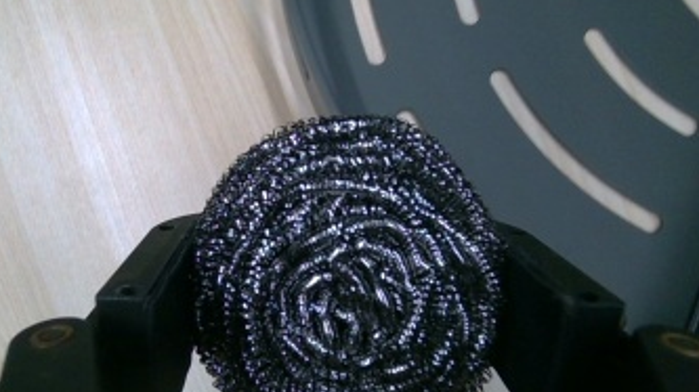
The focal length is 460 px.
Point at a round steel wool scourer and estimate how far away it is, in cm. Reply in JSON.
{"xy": [349, 248], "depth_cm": 6.5}
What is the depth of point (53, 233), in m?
0.18
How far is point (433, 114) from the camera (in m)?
0.18
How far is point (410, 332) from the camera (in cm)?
6.5
